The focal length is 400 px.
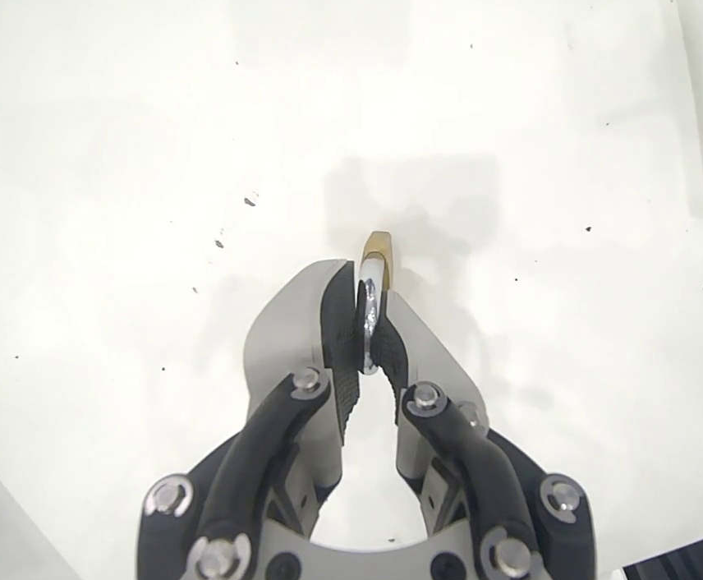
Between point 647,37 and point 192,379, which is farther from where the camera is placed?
point 192,379

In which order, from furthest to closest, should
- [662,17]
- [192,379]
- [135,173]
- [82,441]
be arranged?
[82,441] → [192,379] → [135,173] → [662,17]

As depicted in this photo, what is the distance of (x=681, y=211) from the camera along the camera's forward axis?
0.150 m

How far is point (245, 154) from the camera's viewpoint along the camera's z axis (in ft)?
0.568

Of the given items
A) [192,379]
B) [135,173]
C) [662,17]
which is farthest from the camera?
[192,379]

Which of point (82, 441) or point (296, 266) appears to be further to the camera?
point (82, 441)

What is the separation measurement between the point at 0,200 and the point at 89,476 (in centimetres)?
16.1

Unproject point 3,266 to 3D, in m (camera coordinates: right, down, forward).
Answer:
(-0.181, -0.012, 0.205)

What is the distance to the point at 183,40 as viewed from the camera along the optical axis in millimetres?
165

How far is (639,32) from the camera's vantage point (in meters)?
0.138

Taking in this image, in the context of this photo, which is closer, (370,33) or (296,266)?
(370,33)

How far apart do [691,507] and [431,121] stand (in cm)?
23.4

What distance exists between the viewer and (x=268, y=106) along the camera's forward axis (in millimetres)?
167

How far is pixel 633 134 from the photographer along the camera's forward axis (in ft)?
0.481

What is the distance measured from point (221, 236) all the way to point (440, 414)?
0.140 meters

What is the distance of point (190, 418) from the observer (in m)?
0.212

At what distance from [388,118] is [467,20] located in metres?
0.047

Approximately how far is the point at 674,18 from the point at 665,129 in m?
0.040

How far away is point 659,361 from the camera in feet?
0.548

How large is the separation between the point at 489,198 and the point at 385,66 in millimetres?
67

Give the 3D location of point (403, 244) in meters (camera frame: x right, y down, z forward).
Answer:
(0.023, -0.020, 0.172)

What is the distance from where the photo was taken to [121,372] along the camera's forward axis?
211 mm

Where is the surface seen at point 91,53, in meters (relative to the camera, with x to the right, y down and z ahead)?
(-0.113, -0.103, 0.172)
